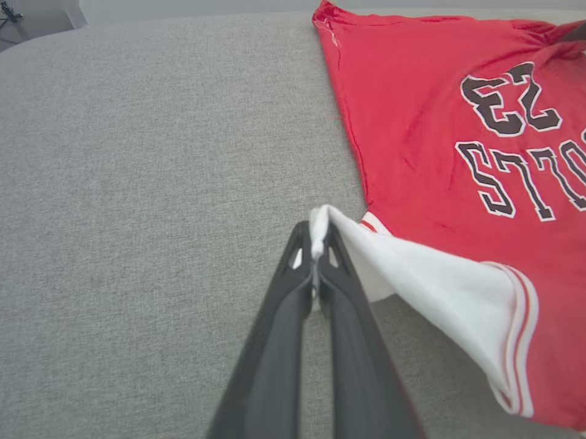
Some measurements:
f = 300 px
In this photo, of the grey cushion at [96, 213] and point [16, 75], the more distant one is point [16, 75].
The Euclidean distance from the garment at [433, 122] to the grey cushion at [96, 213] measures 25.5cm.
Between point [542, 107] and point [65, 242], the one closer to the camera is point [65, 242].
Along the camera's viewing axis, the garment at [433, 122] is 23.1cm out.
